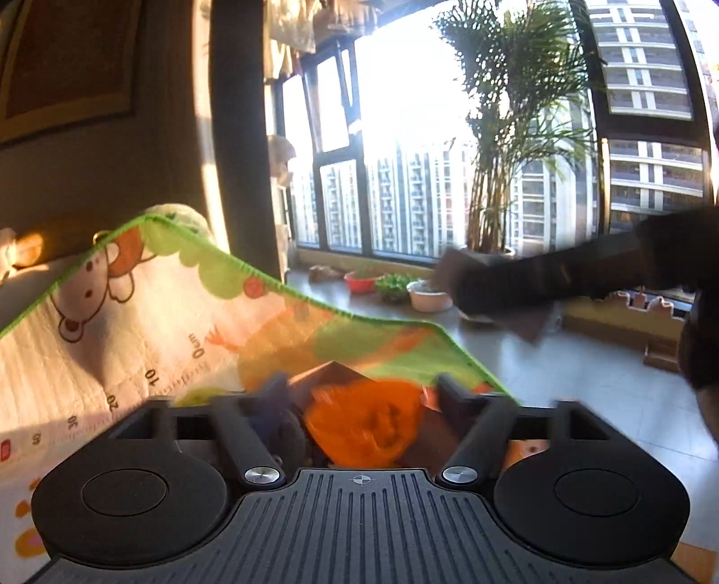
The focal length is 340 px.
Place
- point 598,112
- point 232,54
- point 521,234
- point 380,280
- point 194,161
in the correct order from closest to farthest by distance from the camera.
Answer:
point 194,161, point 232,54, point 598,112, point 521,234, point 380,280

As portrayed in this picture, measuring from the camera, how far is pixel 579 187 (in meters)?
1.562

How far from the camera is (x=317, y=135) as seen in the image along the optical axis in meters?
3.133

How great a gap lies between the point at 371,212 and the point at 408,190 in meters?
0.442

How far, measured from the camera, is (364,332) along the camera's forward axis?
0.609 meters

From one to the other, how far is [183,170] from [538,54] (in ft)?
5.781

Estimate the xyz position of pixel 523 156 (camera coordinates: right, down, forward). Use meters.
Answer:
(0.885, -0.760, 1.560)

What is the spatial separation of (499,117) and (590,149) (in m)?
0.559

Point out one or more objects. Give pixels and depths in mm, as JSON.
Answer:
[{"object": "brown container", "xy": [332, 373], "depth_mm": 362}]

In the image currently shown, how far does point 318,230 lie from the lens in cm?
356.4

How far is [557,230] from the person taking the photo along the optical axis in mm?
1763

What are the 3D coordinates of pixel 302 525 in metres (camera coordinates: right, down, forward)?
(-0.010, 0.039, 0.047)

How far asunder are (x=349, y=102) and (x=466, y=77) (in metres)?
1.317

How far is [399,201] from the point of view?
2.741 m

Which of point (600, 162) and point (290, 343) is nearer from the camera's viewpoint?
point (290, 343)

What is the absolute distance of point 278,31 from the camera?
1.388 metres

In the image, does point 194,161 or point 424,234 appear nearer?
point 194,161

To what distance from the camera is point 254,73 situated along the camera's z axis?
100.3cm
